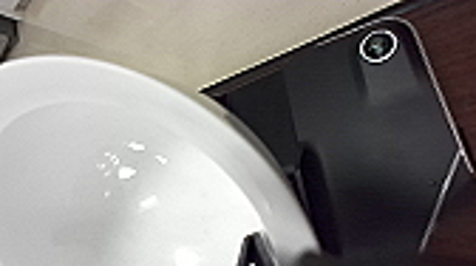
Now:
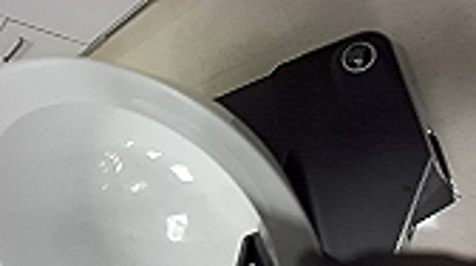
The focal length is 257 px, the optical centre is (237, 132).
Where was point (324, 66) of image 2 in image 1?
[341, 57]
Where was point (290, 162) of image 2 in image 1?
[305, 157]
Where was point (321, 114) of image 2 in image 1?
[338, 107]
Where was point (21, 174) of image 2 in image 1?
[33, 161]
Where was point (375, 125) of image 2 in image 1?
[396, 118]
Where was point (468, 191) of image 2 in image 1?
out of view
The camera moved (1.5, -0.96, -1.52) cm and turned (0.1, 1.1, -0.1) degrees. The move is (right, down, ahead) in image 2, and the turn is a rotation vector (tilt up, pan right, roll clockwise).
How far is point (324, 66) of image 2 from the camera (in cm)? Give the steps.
Match in image 1: (341, 57)
Lens distortion: small
Corrected for the turn = (341, 57) rotated by (-0.1, -1.1, 0.1) degrees = (335, 58)
Parallax in x = 335 - 324 = 11 px
Pixels from centre = 335 - 237 = 98 px
Depth = (focal length * move right - pixels from centre * move ahead) / parallax = (257 * 1.5 - 98 * (-1.52)) / 11 = (385.5 - (-148.96)) / 11 = 534.46 / 11 = 48.6 cm
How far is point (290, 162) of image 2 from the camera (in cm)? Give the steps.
Match in image 1: (305, 157)
Lens distortion: small
Corrected for the turn = (305, 157) rotated by (-0.1, -1.1, 0.1) degrees = (300, 157)
Parallax in x = 300 - 290 = 10 px
Pixels from centre = 300 - 237 = 63 px
Depth = (focal length * move right - pixels from centre * move ahead) / parallax = (257 * 1.5 - 63 * (-1.52)) / 10 = (385.5 - (-95.76)) / 10 = 481.26 / 10 = 48.1 cm
